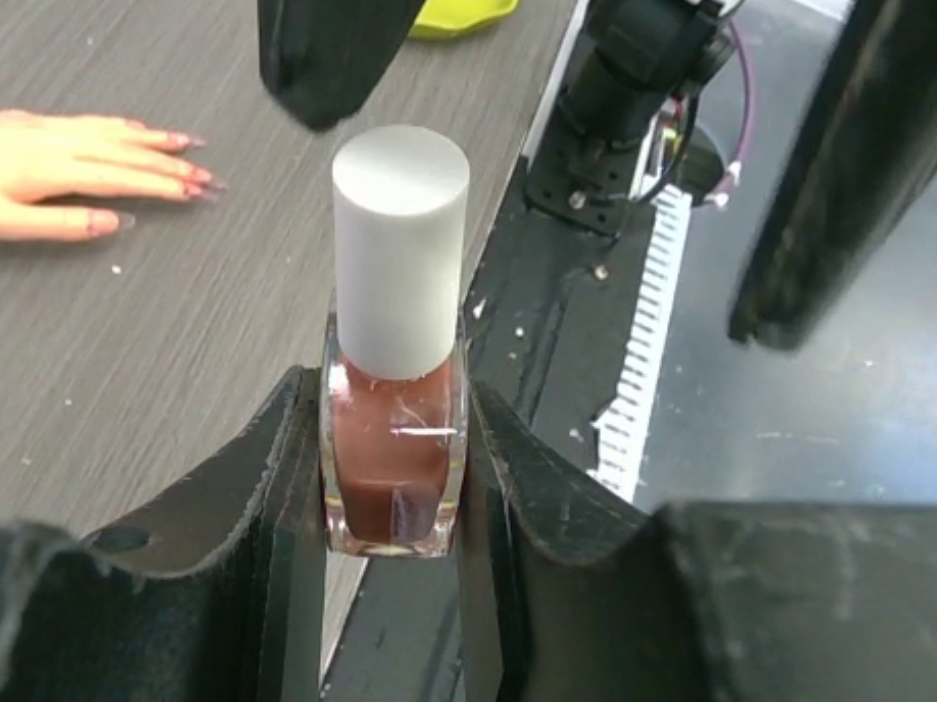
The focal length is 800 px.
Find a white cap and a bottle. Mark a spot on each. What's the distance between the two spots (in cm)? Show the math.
White cap: at (399, 174), depth ≈ 8.6 cm
Bottle: at (395, 388), depth ≈ 10.5 cm
Offset across the image ≈ 2.5 cm
Depth offset = 10.5 − 8.6 = 1.9 cm
Total distance = √(offset across the image² + depth offset²) = √(2.5² + 1.9²) = 3.1 cm
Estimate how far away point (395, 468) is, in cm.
10.5
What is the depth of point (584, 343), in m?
0.492
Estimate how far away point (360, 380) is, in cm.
10.5
